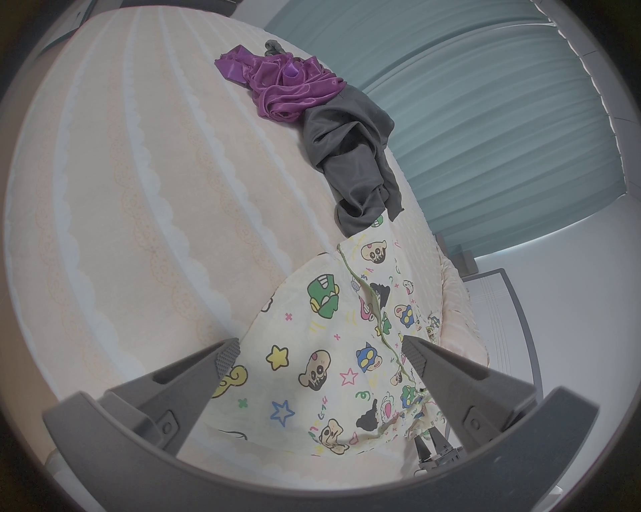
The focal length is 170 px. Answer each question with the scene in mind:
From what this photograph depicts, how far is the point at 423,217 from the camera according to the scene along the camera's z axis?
3.320ft

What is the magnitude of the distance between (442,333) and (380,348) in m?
0.517

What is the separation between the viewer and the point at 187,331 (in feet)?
0.310

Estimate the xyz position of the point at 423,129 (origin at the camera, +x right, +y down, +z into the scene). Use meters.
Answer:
(0.788, -0.967, 1.006)

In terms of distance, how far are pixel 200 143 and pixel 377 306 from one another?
297 millimetres

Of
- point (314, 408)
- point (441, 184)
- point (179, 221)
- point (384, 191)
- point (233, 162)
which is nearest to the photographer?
point (179, 221)

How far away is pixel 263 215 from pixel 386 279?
0.690ft

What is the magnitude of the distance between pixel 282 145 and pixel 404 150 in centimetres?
136.6

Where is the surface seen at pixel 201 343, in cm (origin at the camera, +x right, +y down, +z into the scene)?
(-8.3, 6.1, 9.8)

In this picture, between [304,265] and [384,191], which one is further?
[384,191]

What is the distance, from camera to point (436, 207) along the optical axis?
127.9 centimetres

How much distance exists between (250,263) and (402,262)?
33.6 cm

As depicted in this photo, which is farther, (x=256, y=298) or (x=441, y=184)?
(x=441, y=184)

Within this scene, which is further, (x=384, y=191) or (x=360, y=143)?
(x=384, y=191)

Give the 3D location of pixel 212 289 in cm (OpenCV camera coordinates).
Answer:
(-8.2, 2.6, 11.7)

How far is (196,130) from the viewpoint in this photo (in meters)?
0.133

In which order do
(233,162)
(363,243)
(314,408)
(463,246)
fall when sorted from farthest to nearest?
(463,246) > (363,243) > (233,162) > (314,408)

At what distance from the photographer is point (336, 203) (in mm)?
274

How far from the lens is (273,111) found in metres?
0.212

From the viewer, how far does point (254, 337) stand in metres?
0.126

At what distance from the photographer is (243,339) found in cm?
12.1

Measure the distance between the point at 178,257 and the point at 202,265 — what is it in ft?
0.061

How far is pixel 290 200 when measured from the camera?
20.4 centimetres
